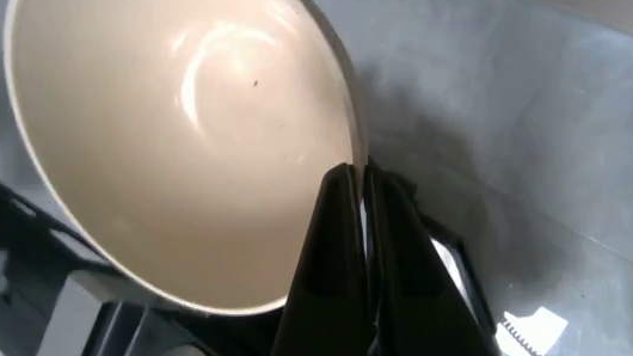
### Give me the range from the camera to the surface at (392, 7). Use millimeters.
Roughly 669 mm.

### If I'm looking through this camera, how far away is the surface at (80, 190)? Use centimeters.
About 19 cm.

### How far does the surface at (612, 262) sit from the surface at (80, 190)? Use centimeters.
My estimate is 69 cm.

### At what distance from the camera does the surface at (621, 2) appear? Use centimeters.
43 cm.

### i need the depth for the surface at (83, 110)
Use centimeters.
The depth is 19 cm.

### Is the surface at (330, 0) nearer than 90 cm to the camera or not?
yes

